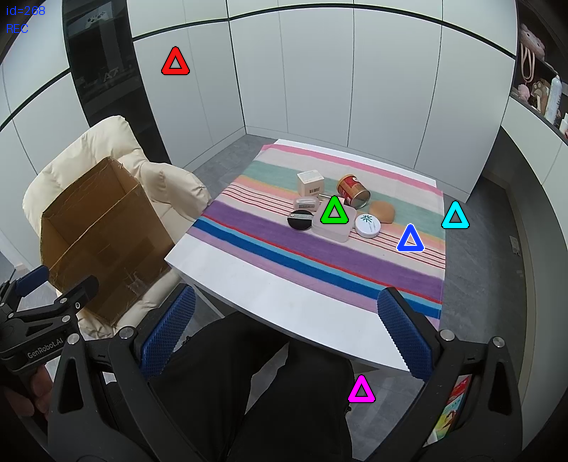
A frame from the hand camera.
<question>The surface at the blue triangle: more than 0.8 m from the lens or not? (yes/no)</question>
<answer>no</answer>
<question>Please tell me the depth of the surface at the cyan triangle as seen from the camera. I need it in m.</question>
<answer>1.042 m</answer>
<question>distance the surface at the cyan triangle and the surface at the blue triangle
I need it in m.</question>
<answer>0.986 m</answer>
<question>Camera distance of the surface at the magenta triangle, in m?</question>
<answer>0.583 m</answer>
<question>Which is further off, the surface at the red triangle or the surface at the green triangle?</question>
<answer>the surface at the red triangle</answer>
